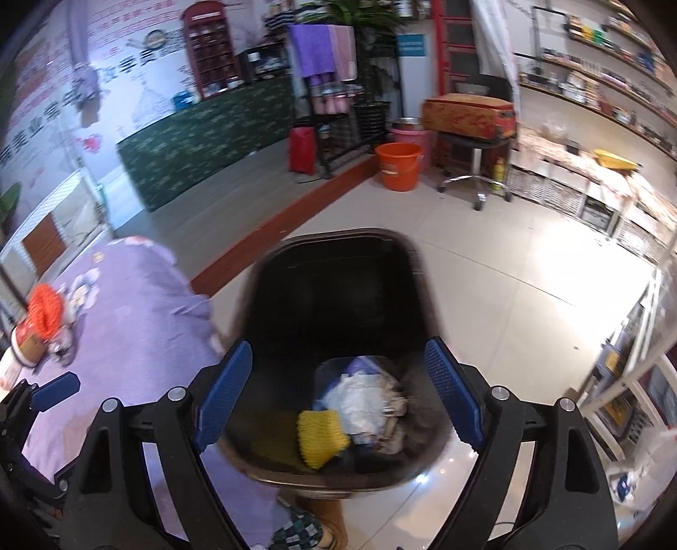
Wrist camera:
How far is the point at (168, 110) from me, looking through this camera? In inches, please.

Roughly 71.1 inches from the viewpoint.

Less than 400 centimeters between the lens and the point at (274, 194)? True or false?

True

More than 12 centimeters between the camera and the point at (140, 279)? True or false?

True

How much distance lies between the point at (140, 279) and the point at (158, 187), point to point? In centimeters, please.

Around 215.5 centimeters, point to point.

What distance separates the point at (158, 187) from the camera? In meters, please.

Looks like 1.795 meters.

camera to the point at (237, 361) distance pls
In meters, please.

Around 0.095 meters.

